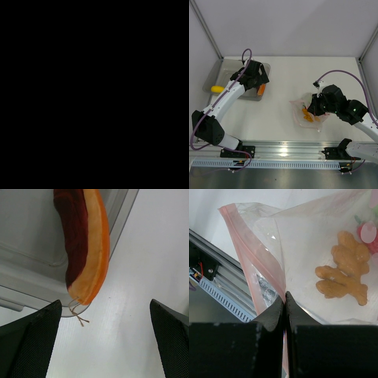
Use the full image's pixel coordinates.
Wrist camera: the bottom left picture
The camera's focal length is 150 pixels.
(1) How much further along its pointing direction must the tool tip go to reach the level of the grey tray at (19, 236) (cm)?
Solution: 16.8 cm.
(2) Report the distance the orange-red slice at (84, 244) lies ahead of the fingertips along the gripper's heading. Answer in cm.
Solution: 10.5 cm.
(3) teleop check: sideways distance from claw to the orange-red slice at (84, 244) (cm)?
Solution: Left by 2.9 cm.
